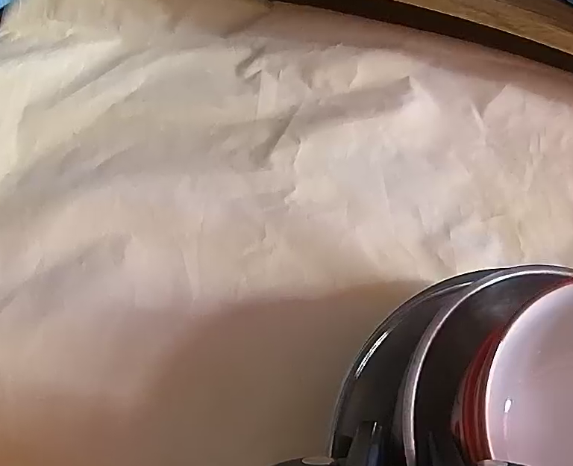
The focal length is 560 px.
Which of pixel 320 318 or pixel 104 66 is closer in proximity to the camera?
pixel 320 318

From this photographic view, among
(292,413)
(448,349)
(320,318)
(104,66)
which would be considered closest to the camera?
(448,349)

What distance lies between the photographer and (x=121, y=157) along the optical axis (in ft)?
0.855

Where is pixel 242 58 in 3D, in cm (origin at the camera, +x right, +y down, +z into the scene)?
(-2.9, -10.4, 32.6)

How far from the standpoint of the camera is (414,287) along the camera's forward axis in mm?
234

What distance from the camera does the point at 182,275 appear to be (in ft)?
0.729

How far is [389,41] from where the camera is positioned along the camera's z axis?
1.091 feet

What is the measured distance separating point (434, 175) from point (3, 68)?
0.800ft

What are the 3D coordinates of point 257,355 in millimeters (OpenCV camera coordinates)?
(-11, 45, 205)

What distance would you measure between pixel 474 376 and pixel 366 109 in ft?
0.644

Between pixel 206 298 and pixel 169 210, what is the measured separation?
0.047 m

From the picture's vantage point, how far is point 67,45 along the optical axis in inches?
12.07

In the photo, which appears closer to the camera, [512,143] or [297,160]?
[297,160]

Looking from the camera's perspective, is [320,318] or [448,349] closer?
[448,349]

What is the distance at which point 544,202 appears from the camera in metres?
0.283

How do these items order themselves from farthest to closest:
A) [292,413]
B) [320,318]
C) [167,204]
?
[167,204] > [320,318] > [292,413]

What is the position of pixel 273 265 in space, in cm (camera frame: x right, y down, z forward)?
(-0.5, 1.3, 23.1)

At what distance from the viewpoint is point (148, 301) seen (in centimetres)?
21.3

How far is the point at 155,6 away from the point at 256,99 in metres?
0.100

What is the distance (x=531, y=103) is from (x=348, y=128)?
126 millimetres

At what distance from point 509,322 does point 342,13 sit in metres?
0.259

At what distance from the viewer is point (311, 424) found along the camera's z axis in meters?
0.190

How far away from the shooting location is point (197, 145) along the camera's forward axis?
10.68 inches
